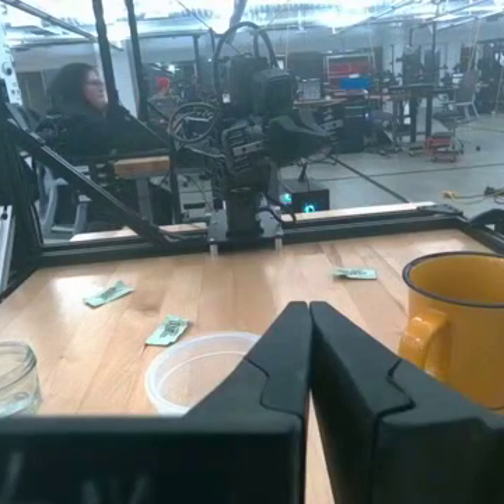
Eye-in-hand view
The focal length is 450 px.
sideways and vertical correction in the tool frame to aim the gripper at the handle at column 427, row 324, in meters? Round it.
Aligning the claw with the handle at column 427, row 324 in gripper coordinates takes 0.10 m to the right and 0.11 m down.
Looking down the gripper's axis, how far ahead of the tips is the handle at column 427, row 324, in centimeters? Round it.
The handle at column 427, row 324: 19 cm.
